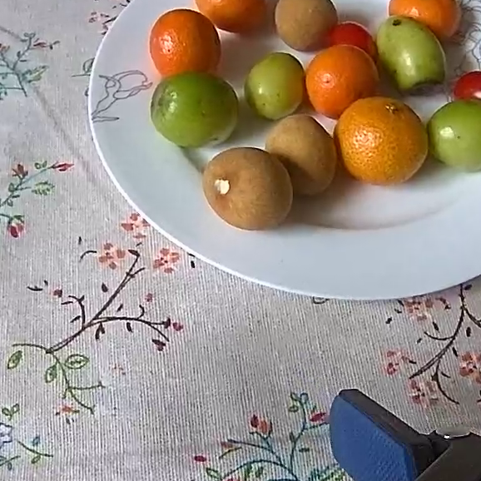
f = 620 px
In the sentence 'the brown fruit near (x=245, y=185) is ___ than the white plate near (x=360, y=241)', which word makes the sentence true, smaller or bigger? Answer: smaller
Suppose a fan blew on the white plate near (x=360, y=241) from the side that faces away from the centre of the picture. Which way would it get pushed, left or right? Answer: left
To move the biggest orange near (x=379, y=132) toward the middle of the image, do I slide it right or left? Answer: left
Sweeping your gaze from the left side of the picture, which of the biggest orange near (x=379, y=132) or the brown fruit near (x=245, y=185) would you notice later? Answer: the biggest orange
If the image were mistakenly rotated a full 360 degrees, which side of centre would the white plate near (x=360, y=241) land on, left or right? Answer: right
